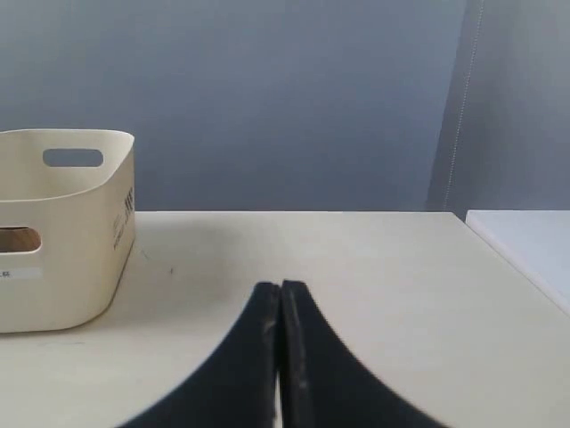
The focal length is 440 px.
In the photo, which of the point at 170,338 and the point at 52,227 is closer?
the point at 52,227

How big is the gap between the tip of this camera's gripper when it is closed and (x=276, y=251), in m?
0.473

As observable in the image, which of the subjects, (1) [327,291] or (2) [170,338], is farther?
(1) [327,291]

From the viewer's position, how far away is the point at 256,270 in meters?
0.545

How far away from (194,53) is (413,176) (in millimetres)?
570

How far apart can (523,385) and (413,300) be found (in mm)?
137

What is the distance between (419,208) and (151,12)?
29.19 inches

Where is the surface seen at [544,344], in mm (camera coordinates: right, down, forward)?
(258, 148, 439)

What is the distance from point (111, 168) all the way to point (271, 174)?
1.506ft

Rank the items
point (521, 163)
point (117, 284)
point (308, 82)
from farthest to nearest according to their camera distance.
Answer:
point (308, 82)
point (521, 163)
point (117, 284)

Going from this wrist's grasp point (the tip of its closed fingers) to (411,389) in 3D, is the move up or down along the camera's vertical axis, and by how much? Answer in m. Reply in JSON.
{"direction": "down", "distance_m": 0.135}

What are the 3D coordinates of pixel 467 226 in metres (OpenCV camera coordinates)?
(0.284, 0.049, 0.685)

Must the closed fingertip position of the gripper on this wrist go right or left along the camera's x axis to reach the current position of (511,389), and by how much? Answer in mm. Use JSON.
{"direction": "right", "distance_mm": 198}

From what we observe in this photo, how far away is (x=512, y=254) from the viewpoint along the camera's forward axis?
591mm

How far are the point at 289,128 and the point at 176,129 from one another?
0.796 ft

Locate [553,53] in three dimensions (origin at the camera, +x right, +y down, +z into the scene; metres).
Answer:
(0.457, -0.239, 0.750)

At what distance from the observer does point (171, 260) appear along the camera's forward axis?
55.8 centimetres

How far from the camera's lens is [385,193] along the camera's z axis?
105.9cm

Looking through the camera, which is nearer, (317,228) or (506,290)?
(506,290)

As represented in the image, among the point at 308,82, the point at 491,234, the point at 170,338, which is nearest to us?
the point at 170,338

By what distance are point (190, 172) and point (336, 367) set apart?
937mm

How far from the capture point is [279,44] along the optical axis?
900mm

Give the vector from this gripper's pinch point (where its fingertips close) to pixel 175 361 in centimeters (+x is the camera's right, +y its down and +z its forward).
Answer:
(-9.8, 11.8, 27.9)

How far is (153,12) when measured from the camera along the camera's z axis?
0.852m

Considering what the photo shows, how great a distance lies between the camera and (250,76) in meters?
0.917

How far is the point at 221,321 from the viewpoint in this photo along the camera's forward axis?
1.486 feet

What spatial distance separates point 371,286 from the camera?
0.522 metres
